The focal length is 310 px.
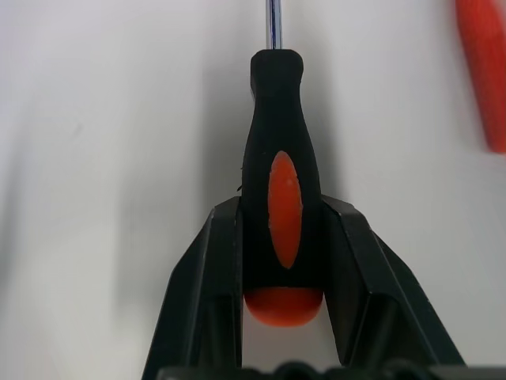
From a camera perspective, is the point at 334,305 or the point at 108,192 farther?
the point at 108,192

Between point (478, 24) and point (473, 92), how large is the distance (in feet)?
0.095

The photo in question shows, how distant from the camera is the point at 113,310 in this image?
0.094 meters

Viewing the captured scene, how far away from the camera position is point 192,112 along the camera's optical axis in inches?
4.37

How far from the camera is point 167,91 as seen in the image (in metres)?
0.113

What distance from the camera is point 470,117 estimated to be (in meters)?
0.112

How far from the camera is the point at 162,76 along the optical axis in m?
0.115

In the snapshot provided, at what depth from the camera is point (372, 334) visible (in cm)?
6.2

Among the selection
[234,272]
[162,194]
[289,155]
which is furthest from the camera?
[162,194]

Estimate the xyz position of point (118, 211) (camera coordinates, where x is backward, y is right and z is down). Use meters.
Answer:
(-0.102, -0.044, 0.007)

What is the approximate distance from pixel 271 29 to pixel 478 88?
8.1cm

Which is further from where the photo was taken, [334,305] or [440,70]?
[440,70]

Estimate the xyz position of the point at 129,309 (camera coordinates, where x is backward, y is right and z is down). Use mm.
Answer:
(-94, -38, 36)

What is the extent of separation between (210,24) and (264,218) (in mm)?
86

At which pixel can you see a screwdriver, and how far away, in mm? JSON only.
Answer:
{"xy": [282, 190], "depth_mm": 80}

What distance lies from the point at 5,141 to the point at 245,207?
9.4cm

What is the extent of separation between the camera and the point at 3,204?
0.104 m

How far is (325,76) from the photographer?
114 mm
